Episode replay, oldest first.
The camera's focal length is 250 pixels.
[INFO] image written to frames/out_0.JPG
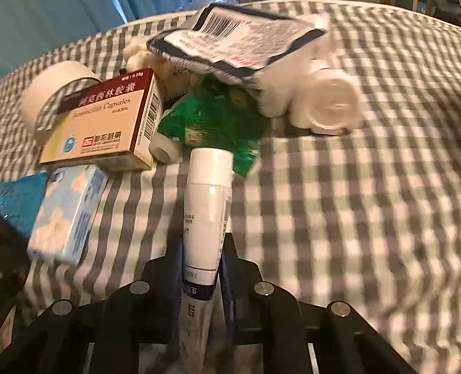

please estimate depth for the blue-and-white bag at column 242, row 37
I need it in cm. 16.4 centimeters
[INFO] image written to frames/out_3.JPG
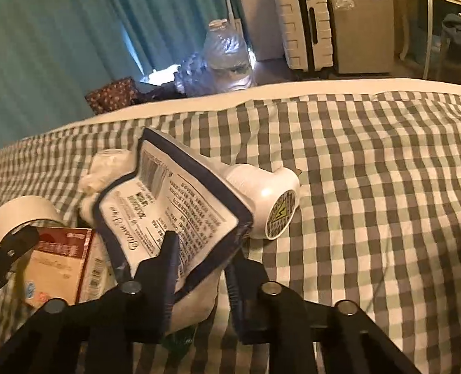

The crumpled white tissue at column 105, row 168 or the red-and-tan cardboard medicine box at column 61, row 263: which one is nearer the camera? The red-and-tan cardboard medicine box
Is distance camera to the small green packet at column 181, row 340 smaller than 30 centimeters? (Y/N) Y
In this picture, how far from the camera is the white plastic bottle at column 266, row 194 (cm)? 14.8 centimeters
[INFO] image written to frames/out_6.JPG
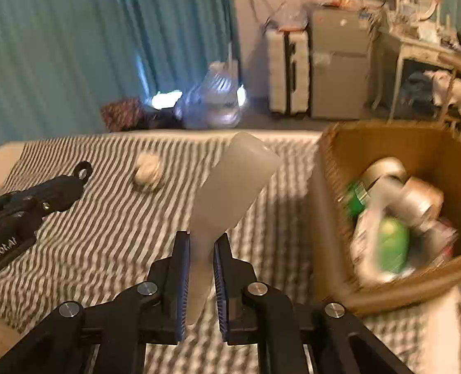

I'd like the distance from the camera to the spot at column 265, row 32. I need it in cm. 151.3 centimeters
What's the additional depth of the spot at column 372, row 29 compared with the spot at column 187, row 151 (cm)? 89.2 centimeters
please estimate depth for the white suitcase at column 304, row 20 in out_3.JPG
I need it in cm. 110.3 centimeters
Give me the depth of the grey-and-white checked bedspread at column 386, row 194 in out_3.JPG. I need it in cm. 16.7 centimeters
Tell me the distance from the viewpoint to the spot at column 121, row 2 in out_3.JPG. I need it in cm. 139.2 centimeters
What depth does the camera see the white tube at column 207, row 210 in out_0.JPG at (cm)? 10.3 centimeters
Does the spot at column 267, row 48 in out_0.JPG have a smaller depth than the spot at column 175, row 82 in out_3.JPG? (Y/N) Y
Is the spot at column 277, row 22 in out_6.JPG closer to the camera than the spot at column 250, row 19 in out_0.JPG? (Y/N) N
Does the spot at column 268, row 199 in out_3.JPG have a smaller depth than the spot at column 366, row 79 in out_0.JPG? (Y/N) Y
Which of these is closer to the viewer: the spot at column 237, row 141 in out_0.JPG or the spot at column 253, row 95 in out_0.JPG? The spot at column 253, row 95 in out_0.JPG
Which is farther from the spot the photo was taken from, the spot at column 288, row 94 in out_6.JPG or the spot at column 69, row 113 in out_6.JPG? The spot at column 288, row 94 in out_6.JPG
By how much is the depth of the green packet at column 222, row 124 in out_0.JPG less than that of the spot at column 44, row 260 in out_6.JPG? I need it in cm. 22.5 centimeters
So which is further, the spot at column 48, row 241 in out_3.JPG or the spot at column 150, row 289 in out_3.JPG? The spot at column 48, row 241 in out_3.JPG
